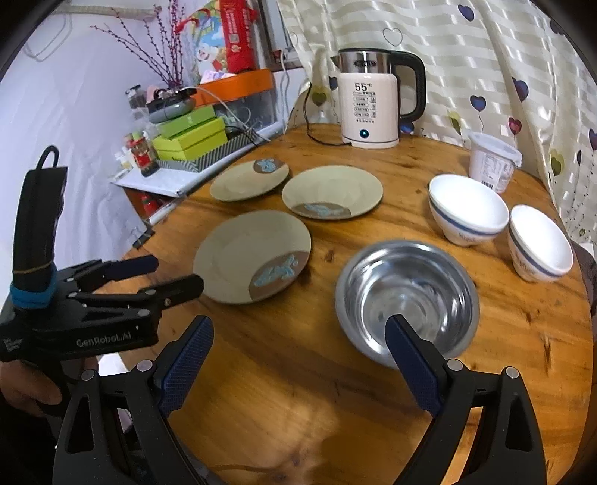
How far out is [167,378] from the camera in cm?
6.2

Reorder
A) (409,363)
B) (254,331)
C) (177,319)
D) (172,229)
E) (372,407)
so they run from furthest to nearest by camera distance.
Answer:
(172,229) → (177,319) → (254,331) → (372,407) → (409,363)

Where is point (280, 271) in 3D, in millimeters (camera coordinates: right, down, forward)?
(-19, 20, 250)

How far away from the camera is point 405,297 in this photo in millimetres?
207

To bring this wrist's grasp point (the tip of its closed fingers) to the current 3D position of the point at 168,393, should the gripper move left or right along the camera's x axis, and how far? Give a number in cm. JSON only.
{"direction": "left", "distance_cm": 4.6}

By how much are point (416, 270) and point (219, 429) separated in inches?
9.31

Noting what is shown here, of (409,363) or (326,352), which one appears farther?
(326,352)

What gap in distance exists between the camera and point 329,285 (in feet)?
0.78

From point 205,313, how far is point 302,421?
0.15 meters

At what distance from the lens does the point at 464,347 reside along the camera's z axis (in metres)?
0.13

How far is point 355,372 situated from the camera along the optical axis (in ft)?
0.56

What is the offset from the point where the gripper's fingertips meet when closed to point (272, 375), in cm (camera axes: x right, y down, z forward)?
(-2.4, 7.1, 5.2)

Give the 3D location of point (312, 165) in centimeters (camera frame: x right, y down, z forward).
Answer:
(2.7, -17.7, 43.6)

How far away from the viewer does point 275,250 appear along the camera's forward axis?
0.918ft

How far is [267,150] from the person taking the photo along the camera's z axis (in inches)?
20.99

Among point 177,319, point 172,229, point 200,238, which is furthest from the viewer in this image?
point 172,229

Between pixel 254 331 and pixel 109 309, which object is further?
pixel 254 331

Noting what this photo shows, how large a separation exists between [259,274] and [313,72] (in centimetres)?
56.3

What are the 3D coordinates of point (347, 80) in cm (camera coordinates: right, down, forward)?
(10.3, -36.7, 37.6)

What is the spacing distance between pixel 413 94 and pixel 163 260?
25.27 inches

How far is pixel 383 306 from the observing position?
0.670 feet

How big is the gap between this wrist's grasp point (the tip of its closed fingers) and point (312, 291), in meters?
0.11

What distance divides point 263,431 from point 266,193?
1.127ft

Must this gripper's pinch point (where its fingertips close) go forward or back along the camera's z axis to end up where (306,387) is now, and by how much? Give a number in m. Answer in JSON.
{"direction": "forward", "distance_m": 0.040}

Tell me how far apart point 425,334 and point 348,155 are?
39.5 cm

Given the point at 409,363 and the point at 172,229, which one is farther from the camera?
the point at 172,229

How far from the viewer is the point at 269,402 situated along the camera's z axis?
16.4cm
